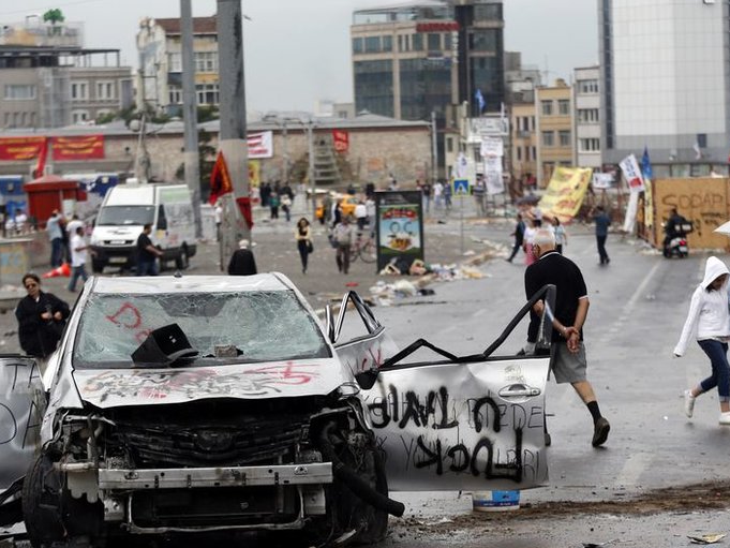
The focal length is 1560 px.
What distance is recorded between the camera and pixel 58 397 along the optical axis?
27.7ft

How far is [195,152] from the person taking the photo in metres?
52.4

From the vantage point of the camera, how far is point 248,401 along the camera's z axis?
823 centimetres

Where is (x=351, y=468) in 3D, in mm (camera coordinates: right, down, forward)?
(-75, 1038, 8360)

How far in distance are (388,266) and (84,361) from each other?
31.0 meters

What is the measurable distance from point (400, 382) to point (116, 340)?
67.9 inches

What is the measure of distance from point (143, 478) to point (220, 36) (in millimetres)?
19669

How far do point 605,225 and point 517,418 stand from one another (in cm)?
3529

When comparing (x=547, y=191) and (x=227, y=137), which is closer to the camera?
(x=227, y=137)

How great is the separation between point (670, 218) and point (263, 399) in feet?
135

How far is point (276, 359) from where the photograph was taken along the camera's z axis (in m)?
9.03

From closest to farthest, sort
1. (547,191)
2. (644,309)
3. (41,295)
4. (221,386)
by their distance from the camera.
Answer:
(221,386) → (41,295) → (644,309) → (547,191)

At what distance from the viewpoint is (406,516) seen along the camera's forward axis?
9801mm

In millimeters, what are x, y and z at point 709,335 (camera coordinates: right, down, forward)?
(2959, 526, 13548)

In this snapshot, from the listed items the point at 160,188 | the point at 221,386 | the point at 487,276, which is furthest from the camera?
the point at 160,188

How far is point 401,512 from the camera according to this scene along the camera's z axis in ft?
27.5

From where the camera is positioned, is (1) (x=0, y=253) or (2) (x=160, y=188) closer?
(1) (x=0, y=253)

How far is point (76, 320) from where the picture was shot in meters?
9.46

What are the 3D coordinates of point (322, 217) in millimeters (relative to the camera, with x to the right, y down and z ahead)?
(-2003, -2654, 72976)

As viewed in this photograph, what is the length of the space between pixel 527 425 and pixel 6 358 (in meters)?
3.18

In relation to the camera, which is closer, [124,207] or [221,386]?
[221,386]

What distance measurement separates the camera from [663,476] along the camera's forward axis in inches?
436

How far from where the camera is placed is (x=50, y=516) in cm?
826
